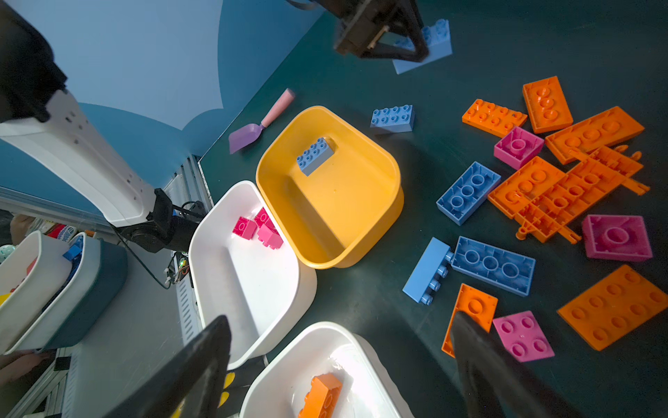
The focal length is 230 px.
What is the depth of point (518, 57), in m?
0.319
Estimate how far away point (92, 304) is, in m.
0.559
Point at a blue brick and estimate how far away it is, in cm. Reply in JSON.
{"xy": [462, 199], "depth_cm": 26.3}
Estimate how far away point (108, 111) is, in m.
0.565
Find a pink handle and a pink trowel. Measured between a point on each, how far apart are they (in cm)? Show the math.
Pink handle: pixel (286, 98), depth: about 53.5 cm
Pink trowel: pixel (247, 134), depth: about 57.3 cm
Gap in the image plane: about 12.4 cm
Depth gap = 57.3 - 53.5 = 3.8 cm
Total distance = sqrt(gap in the image plane^2 + depth gap^2) = sqrt(12.4^2 + 3.8^2) = 13.0 cm
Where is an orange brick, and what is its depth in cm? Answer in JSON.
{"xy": [604, 303], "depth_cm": 19.1}
